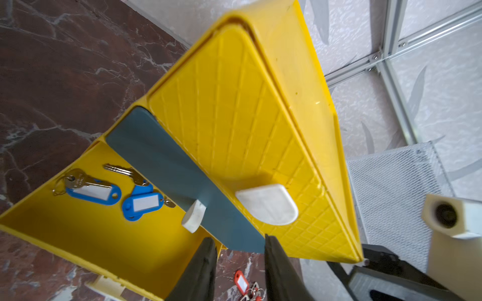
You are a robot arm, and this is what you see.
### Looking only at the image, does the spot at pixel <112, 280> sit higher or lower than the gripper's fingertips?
Lower.

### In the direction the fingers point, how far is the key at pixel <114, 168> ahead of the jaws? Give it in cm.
11 cm.

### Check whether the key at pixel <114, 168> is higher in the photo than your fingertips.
Yes.

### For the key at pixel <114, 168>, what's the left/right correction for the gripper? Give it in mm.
151 mm to the left.

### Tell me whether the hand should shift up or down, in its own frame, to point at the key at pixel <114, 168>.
Down.

